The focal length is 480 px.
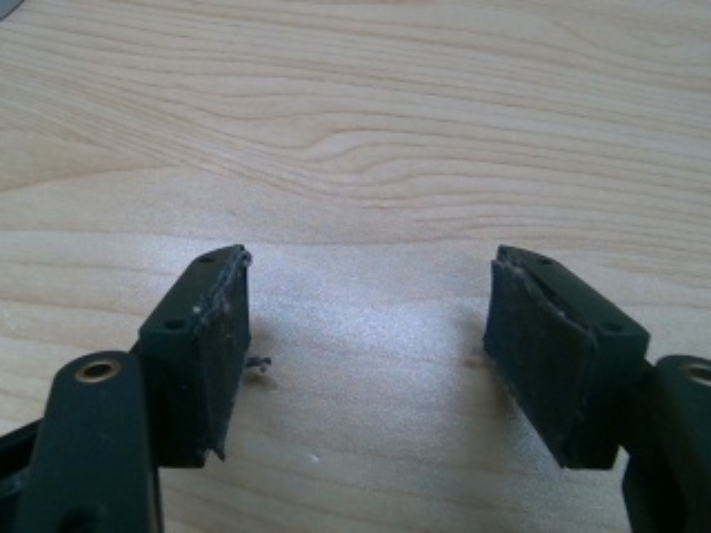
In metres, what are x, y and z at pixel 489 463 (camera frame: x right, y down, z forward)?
(0.026, 0.039, 0.097)

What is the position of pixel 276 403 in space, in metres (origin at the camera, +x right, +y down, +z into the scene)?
(-0.017, 0.029, 0.100)

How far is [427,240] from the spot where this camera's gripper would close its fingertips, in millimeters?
22

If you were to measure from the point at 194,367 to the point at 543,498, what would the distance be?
0.07 metres

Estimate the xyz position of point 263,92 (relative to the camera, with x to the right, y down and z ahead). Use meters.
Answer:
(-0.028, -0.053, 0.146)

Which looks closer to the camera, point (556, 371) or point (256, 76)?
point (556, 371)

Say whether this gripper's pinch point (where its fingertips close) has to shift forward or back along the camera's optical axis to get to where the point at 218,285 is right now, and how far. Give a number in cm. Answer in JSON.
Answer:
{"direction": "back", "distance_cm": 3.6}

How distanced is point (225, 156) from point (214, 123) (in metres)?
0.01

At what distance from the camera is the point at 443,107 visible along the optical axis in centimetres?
14.5

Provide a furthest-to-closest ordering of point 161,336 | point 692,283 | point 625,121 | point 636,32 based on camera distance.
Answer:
point 636,32
point 625,121
point 692,283
point 161,336

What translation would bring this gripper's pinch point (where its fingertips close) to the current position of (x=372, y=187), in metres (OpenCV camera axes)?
(0.001, -0.027, 0.016)

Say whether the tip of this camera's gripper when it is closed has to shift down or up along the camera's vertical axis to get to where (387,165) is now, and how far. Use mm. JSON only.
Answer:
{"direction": "up", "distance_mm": 34}

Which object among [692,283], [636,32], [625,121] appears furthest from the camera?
[636,32]

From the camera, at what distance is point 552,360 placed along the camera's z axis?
0.245 feet

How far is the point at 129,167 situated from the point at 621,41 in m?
0.16

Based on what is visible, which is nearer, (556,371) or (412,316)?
(556,371)

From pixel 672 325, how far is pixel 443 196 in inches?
2.39

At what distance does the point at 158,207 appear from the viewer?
123mm

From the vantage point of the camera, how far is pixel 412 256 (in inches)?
4.69

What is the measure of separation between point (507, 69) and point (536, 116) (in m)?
0.02

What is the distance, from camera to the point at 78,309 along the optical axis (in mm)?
108

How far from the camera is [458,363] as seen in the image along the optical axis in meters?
0.11

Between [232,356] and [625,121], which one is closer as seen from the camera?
[232,356]

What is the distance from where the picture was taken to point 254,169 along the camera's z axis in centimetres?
13.0

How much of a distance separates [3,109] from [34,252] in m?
0.06

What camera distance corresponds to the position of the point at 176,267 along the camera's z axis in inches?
4.51

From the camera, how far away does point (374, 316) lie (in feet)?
0.36
